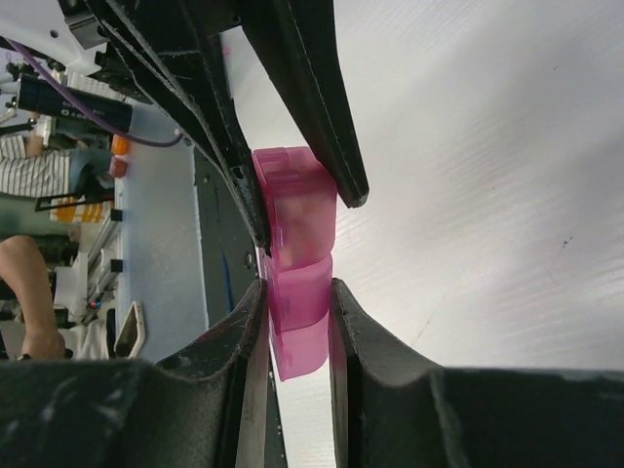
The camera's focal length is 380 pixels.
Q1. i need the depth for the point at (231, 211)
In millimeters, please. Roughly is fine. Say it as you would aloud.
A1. Four hundred forty-nine millimetres.

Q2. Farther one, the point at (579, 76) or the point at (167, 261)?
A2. The point at (167, 261).

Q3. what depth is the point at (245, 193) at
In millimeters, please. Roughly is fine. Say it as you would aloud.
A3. One hundred one millimetres.

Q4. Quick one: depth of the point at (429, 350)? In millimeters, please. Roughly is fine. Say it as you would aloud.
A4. Two hundred thirty-four millimetres.

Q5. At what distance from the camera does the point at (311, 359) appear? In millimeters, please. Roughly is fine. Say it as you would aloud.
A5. One hundred forty-six millimetres.

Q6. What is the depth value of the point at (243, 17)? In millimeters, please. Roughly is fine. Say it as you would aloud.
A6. One hundred thirty millimetres.

